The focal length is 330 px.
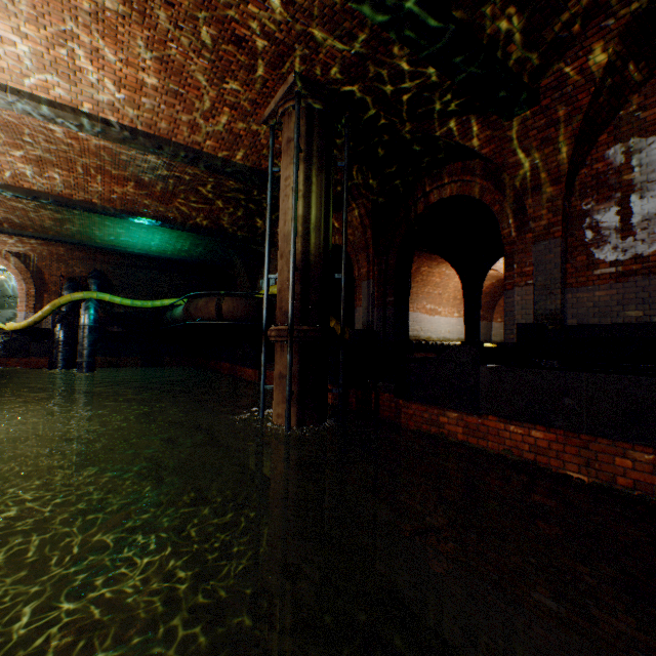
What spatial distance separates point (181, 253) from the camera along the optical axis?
1605 centimetres

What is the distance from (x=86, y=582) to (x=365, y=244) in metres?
11.0

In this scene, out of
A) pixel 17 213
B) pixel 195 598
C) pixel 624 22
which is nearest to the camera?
pixel 624 22

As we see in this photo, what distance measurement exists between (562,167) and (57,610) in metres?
12.9

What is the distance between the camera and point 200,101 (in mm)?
6109

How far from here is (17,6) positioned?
14.7 ft

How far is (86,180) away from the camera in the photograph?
926cm

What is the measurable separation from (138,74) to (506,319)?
8129 millimetres

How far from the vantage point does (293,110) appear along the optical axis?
5.97 metres

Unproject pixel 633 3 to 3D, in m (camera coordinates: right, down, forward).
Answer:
(3.83, -4.06, 4.10)

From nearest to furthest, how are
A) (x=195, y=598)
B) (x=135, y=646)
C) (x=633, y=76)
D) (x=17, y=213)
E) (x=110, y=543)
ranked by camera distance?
(x=633, y=76), (x=135, y=646), (x=195, y=598), (x=110, y=543), (x=17, y=213)

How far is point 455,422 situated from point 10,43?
8.86 metres

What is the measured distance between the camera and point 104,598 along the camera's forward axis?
23.2ft

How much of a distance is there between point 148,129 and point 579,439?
8833mm

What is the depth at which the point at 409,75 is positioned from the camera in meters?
5.22

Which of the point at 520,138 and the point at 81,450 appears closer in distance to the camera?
the point at 520,138

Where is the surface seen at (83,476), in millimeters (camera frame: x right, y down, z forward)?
(-9899, 5997, 13281)

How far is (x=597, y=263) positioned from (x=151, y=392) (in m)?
19.2

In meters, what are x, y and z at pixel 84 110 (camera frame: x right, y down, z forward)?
(-4.49, -4.02, 6.05)

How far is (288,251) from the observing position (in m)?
5.88

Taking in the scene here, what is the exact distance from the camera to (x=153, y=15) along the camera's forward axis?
4594mm

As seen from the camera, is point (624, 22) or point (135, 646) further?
point (135, 646)

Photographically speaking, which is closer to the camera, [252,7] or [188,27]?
[252,7]
